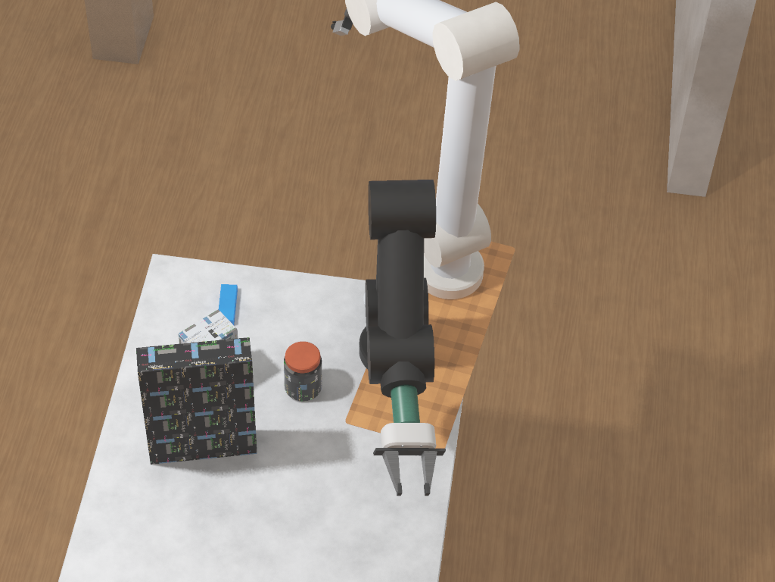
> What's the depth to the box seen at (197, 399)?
I'd estimate 315 centimetres.
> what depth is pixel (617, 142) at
509 centimetres.
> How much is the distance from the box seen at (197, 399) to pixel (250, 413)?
That's roughly 11 centimetres.
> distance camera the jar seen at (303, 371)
Roughly 331 centimetres from the viewpoint.
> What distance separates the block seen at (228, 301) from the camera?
Approximately 352 centimetres.
